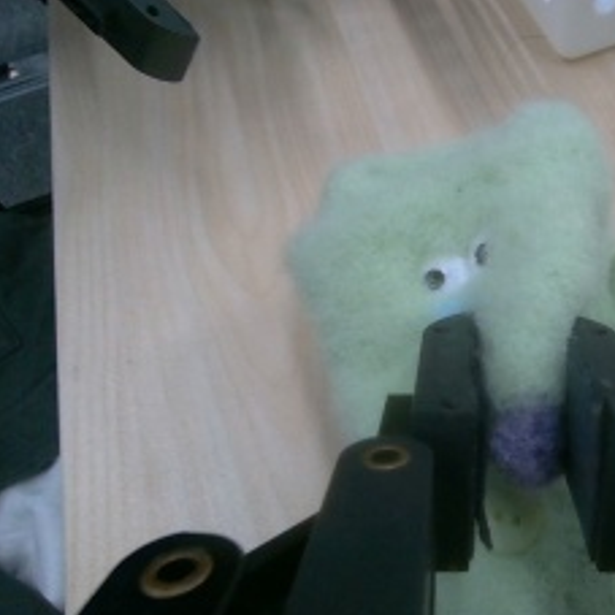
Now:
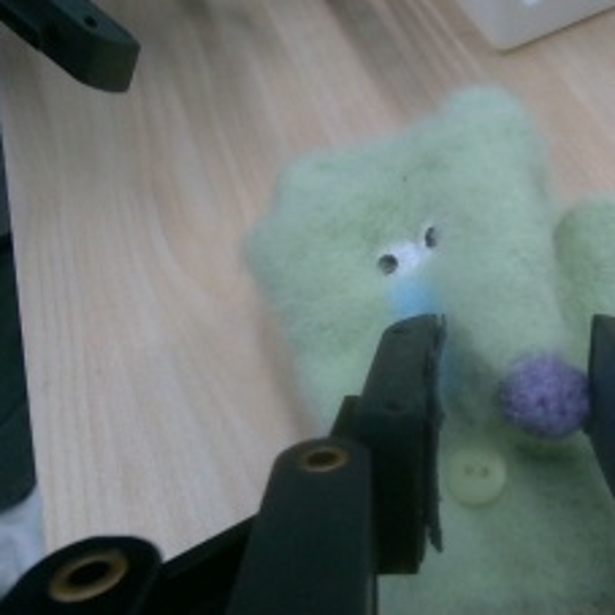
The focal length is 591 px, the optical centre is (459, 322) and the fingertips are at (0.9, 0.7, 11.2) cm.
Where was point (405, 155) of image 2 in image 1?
[462, 166]
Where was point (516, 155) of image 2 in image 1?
[580, 178]
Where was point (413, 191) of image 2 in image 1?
[466, 204]
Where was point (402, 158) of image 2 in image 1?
[459, 169]
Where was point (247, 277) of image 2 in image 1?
[287, 280]
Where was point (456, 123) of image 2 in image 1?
[520, 137]
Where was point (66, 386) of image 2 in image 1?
[95, 372]
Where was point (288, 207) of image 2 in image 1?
[335, 212]
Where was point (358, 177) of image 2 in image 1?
[411, 185]
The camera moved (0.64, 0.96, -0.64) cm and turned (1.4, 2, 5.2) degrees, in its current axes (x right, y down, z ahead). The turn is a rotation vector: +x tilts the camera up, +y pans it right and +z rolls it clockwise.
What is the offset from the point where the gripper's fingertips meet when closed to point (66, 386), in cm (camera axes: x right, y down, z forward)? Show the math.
Same point in image 1: (95, 372)
Lens distortion: small
With the camera's turn undone = (95, 372) rotated by (-1.4, -2, -5.2) degrees = (72, 422)
Parallax in y = 422 - 386 = 36 px
Pixels from centre = 422 - 322 = 100 px
Depth = (focal length * move down - pixels from centre * move ahead) / parallax = (591 * 0.96 - 100 * (-0.64)) / 36 = (567.36 - (-64)) / 36 = 631.36 / 36 = 17.5 cm
Right of the camera ≈ -11.8 cm
Down from the camera ≈ 1.9 cm
Offset = (right, down, depth) - fingertips = (-11.8, 1.9, 17.5) - (0.9, 0.7, 11.2) = (-12.7, 1.2, 6.3) cm
Would the fingertips close on that exact spot? no
